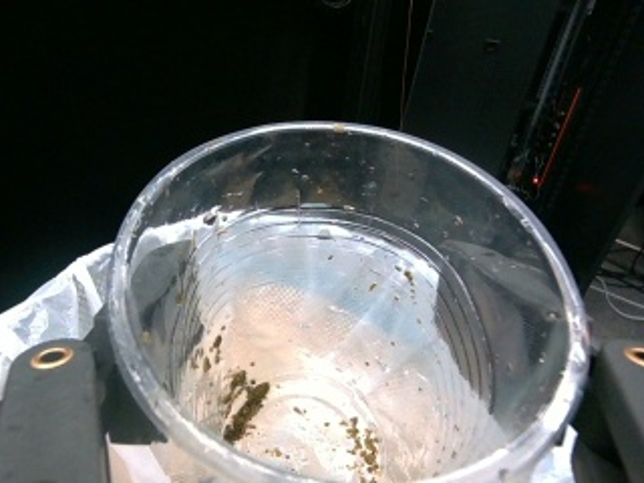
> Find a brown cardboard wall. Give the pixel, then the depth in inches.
I don't see any brown cardboard wall in this image.
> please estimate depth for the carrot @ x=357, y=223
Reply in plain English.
I don't see a carrot.
> Camera-to-pixel x=465, y=75 range? Reply in plain English.
Maybe 55.9 inches.
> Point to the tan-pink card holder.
I can't spot any tan-pink card holder.
> Point to the pale bag, then give the depth in inches.
x=25, y=333, 7.0 inches
